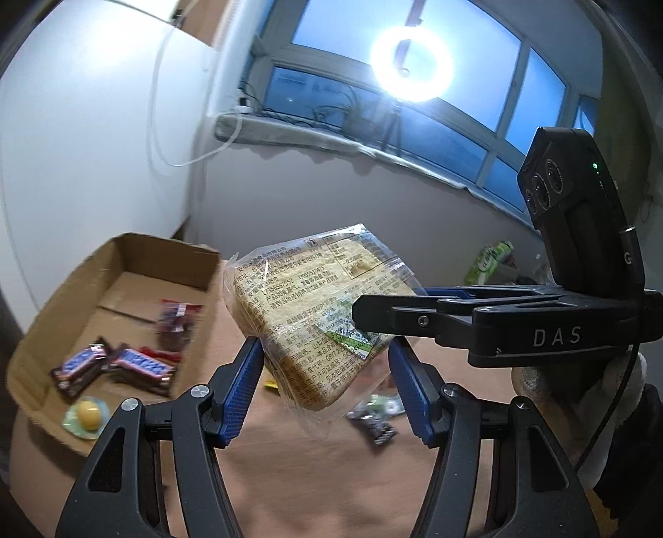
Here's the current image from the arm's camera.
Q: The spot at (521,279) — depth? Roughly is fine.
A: ~95 centimetres
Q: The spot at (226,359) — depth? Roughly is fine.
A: ~25 centimetres
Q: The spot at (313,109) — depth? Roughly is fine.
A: ~101 centimetres
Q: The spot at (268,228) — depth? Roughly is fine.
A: ~79 centimetres
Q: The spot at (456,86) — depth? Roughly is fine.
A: ~115 centimetres
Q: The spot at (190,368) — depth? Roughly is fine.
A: ~18 centimetres
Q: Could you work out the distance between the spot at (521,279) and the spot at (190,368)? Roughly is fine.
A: ~129 centimetres
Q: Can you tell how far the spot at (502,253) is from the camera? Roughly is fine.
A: ~86 centimetres
